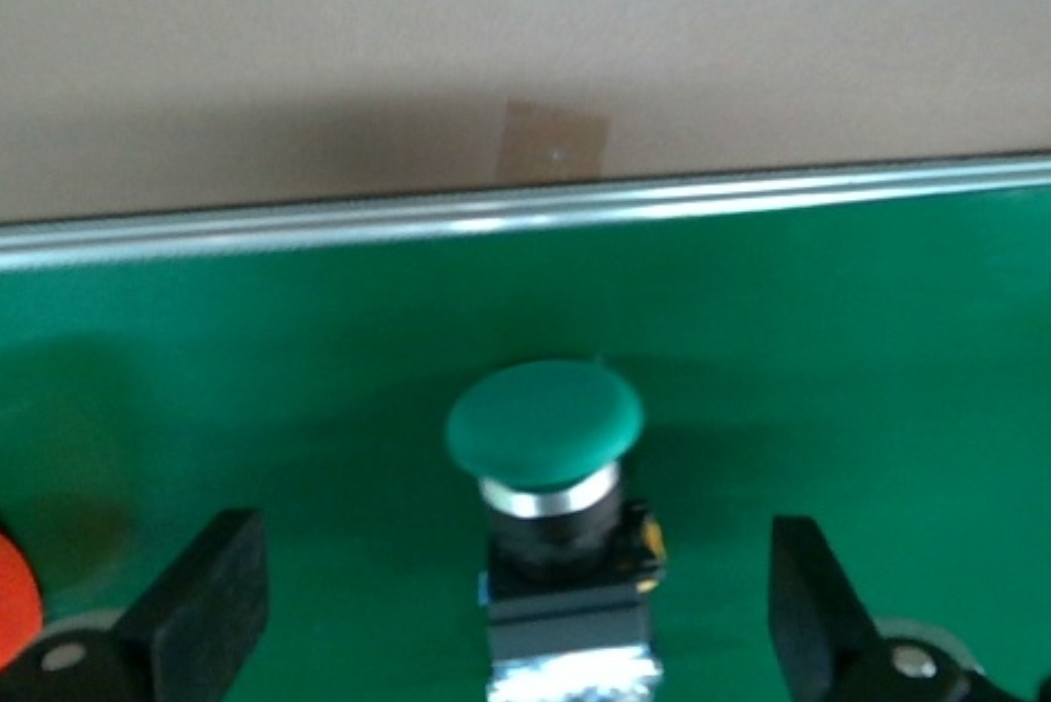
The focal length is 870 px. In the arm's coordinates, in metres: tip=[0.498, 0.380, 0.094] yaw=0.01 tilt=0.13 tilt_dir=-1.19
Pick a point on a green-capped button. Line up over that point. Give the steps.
Green-capped button: at (544, 422)
Where the gripper would land: (525, 520)
Gap right in the picture ≈ 0.004 m
Gap up in the picture ≈ 0.015 m
Picture right, in the arm's axes = (cos(yaw), sin(yaw)) = (cos(0.01), sin(0.01)) = (1.000, 0.010)
Picture up, in the arm's axes = (-sin(yaw), cos(yaw)) = (-0.010, 1.000)
Move = gap right × picture right + gap up × picture up = 0.004 × (1.000, 0.010) + 0.015 × (-0.010, 1.000) = (0.004, 0.015) m
Target = tip + move = (0.498, 0.380) + (0.004, 0.015) = (0.502, 0.395) m
Distance to move = √(0.004² + 0.015²) = 0.016 m
Lined up to begin with (within 0.02 m)? 0.016 < 0.02, so yes
